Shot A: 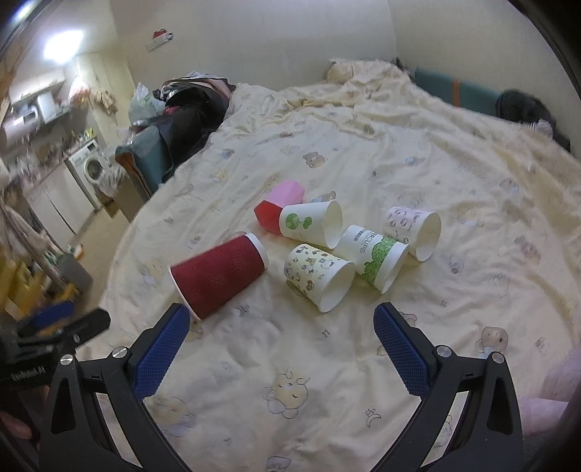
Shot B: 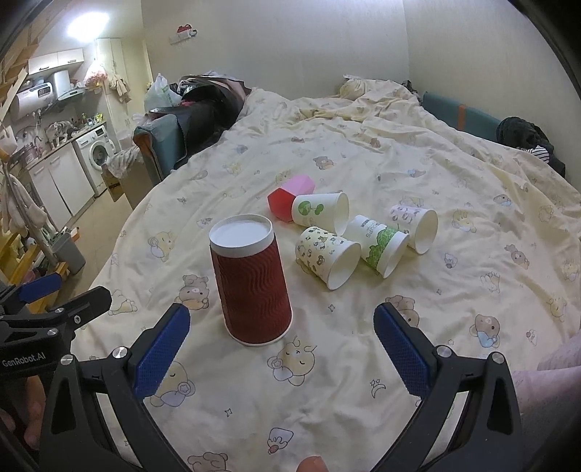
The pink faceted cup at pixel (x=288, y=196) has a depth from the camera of thirty-eight centimetres.
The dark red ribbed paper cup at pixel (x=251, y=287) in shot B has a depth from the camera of nineteen centimetres.
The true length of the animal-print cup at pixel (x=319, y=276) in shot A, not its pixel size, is nine centimetres.
